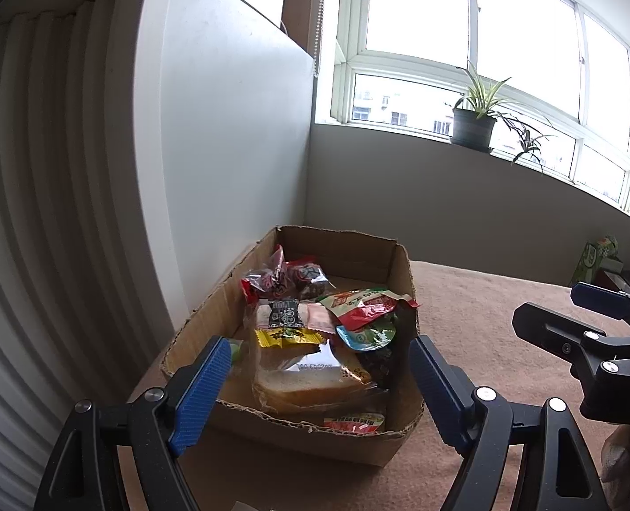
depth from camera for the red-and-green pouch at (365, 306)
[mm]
217 mm

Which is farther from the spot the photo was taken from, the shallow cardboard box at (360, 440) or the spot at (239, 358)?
The spot at (239, 358)

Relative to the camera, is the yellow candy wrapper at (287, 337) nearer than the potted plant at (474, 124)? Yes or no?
Yes

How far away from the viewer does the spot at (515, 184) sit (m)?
0.671 m

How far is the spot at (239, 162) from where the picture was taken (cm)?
37.4 cm

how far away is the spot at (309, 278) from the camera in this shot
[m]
0.297 m

